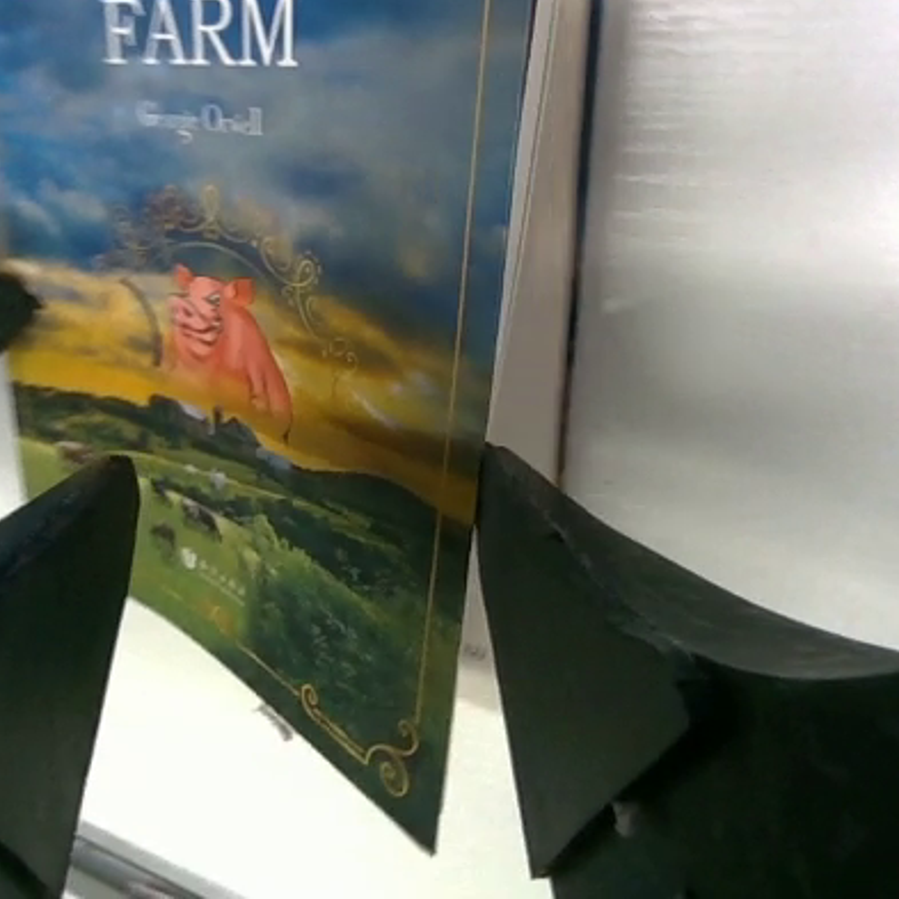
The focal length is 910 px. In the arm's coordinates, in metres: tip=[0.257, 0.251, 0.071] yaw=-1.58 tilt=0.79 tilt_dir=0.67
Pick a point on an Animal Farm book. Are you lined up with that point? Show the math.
Animal Farm book: at (300, 447)
Where the gripper would land, going straight down: (367, 433)
Error right in the image ≈ -0.017 m
Error up in the image ≈ -0.007 m
Image right, in the arm's axes = (cos(yaw), sin(yaw)) = (cos(-1.58), sin(-1.58)) = (-0.009, -1.000)
Image up, in the arm's axes = (-sin(yaw), cos(yaw)) = (1.000, -0.009)
Move = error right × image right + error up × image up = -0.017 × (-0.009, -1.000) + (-0.007) × (1.000, -0.009) = (-0.007, 0.017) m
Goal = tip + move = (0.257, 0.251) + (-0.007, 0.017) = (0.250, 0.268) m
Distance to move = √((-0.007)² + 0.017²) = 0.018 m
Lined up (within 0.02 m)? 0.018 < 0.02, so yes
